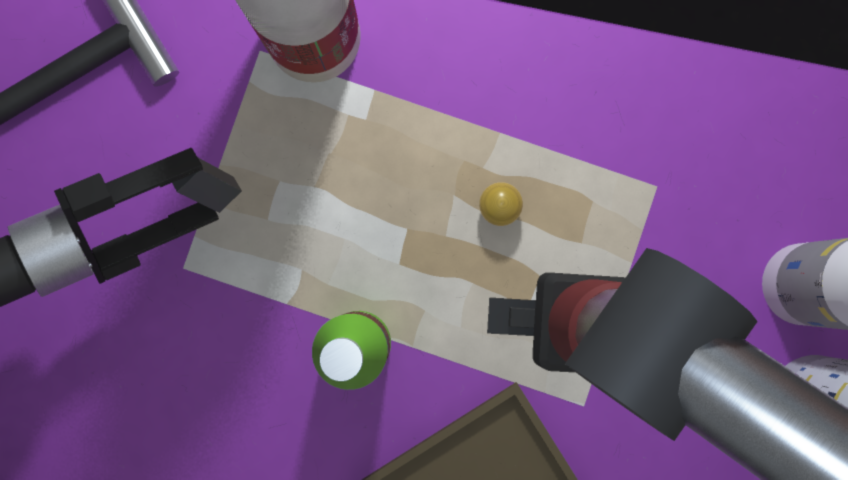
Quick one: the bottle at [351, 349] or the ball at [501, 204], which is farther out from the camera?
1: the bottle 2: the ball
2

How far apart are the bottle at [351, 349] and the ball at [501, 204] in real space, point to point?
1: 12.5 cm 2: 25.6 cm
2

How much is the distance from the point at [624, 217] to the block at [209, 187]?
1: 18.8 cm 2: 38.0 cm
2

How much distance separates the camera from the point at [603, 135]?
1: 101.4 cm 2: 157.2 cm
1

What's the camera's distance to the point at [99, 219]?
1: 375.8 cm 2: 100.8 cm 3: 194.6 cm
2

Find the distance between the block at [209, 187] and the camera.
1: 150.3 cm 2: 91.2 cm 3: 247.7 cm
2

distance camera the point at [142, 58]
1: 196.5 cm 2: 99.1 cm
2

Under 170 cm from the camera, the point at [675, 165]?
1: No 2: Yes
2

